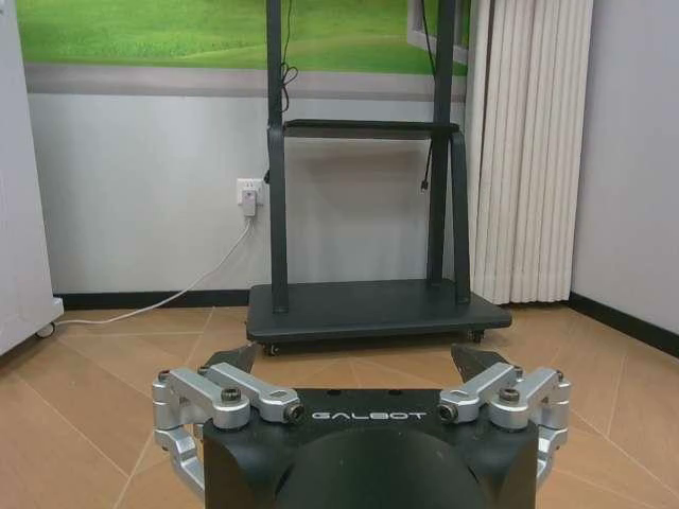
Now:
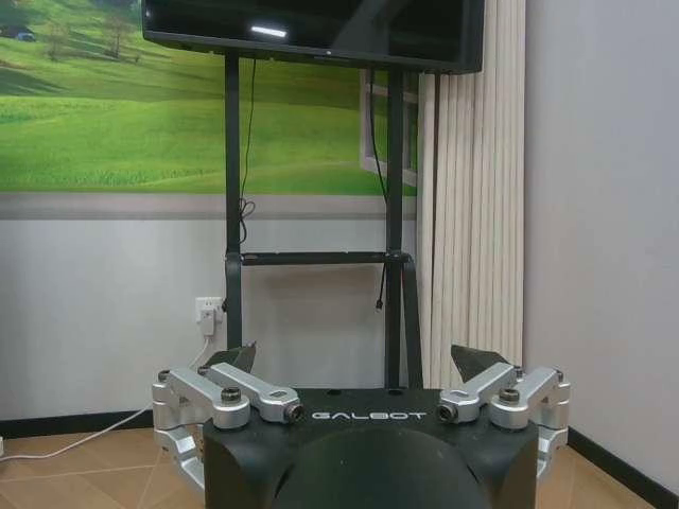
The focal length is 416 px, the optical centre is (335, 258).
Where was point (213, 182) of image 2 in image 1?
[254, 56]
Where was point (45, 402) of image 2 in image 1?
[96, 278]
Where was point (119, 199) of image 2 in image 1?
[158, 74]
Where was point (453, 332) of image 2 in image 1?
[501, 222]
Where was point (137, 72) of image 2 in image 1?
out of view
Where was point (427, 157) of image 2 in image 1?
[481, 24]
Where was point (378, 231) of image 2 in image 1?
[424, 114]
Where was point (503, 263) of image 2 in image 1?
[559, 146]
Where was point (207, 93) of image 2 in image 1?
out of view
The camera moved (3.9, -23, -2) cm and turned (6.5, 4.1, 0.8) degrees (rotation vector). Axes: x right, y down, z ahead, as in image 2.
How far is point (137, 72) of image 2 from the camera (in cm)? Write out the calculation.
In image 1: out of view, so can't triangulate
Depth: about 126.9 cm
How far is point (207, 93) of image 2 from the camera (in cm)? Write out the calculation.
In image 1: out of view, so can't triangulate
Depth: about 131.4 cm
